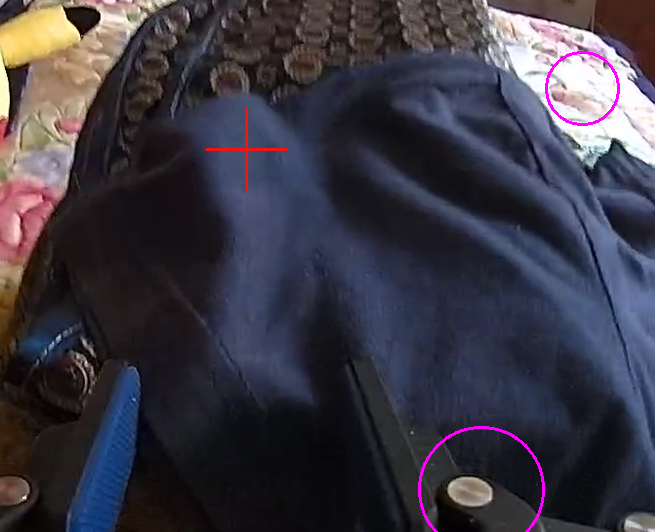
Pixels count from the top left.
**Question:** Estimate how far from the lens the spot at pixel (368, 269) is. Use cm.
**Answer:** Approx. 14.6 cm.

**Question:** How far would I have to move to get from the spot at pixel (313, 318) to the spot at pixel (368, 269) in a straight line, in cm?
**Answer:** Approx. 2.1 cm.

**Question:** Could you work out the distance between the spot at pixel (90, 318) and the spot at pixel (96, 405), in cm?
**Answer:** Approx. 3.9 cm.

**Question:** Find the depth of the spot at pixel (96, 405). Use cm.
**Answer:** Approx. 9.4 cm.

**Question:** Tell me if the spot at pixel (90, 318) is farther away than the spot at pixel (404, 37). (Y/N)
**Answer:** N.

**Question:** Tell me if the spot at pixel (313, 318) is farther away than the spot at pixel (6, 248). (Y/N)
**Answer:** N.

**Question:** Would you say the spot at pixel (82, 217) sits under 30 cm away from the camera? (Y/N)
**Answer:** Y.

